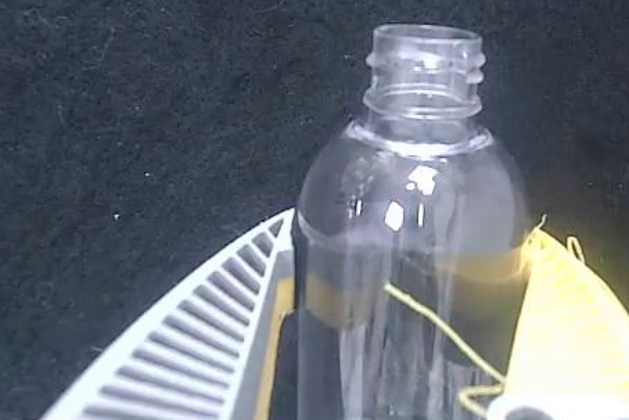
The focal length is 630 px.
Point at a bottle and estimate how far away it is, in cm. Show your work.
Pixel: (413, 201)
Edge pixels: (295, 253), (520, 253)
Apparent size = 520 − 295 = 225 px
Real size ≈ 4.1 cm
Depth = focal length × real size ÷ apparent size = 630 × 4.1 ÷ 225 = 11.5 cm
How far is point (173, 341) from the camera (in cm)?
9.5
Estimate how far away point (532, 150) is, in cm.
18.4
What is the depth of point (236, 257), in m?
0.114
